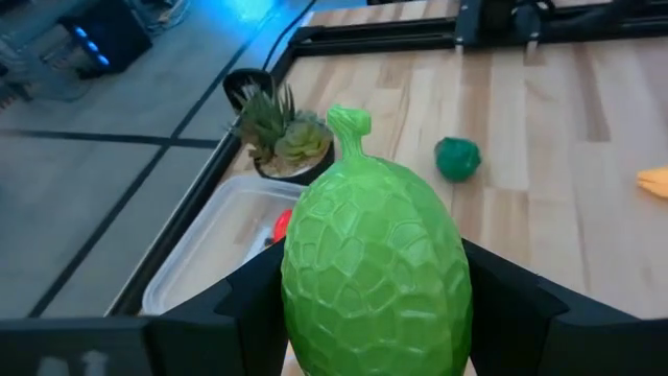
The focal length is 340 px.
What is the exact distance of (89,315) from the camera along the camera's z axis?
4.806ft

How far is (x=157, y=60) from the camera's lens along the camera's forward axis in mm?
3101

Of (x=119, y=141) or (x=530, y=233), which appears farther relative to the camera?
(x=119, y=141)

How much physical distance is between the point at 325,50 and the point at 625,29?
476 millimetres

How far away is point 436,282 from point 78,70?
4.179 meters

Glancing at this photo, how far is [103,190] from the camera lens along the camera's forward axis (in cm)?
203.2

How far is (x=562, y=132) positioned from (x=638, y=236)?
15.2cm

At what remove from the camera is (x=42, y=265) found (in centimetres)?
174.8

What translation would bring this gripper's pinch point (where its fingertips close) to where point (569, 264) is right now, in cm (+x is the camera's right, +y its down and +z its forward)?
(20.8, 5.0, 20.5)

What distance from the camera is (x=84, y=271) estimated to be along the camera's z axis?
5.396 feet

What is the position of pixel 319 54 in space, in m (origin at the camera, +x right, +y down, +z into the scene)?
(-0.034, -0.270, 0.665)

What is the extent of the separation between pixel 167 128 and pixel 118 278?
3.712ft

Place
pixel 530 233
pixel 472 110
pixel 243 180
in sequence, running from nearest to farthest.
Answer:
pixel 530 233 < pixel 243 180 < pixel 472 110

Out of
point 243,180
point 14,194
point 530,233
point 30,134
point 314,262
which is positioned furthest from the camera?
point 30,134

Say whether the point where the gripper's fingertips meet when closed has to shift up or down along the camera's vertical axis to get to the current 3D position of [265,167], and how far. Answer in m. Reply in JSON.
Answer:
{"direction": "up", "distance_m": 0.048}

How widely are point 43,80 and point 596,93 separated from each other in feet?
13.055

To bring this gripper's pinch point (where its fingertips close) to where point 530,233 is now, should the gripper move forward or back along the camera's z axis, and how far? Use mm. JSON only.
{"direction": "forward", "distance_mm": 233}

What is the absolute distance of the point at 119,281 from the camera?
154.6 cm

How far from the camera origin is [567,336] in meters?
0.053

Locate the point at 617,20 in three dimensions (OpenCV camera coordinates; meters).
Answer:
(0.411, -0.251, 0.491)

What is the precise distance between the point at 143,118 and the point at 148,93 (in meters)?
0.365

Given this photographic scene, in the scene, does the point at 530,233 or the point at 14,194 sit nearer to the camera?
the point at 530,233

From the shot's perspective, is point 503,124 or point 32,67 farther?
point 32,67

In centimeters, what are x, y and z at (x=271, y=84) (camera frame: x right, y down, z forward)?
(-11.6, -19.1, 59.9)

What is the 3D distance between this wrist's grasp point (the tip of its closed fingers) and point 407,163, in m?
0.344

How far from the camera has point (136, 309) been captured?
0.385m

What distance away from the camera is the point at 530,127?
429 millimetres
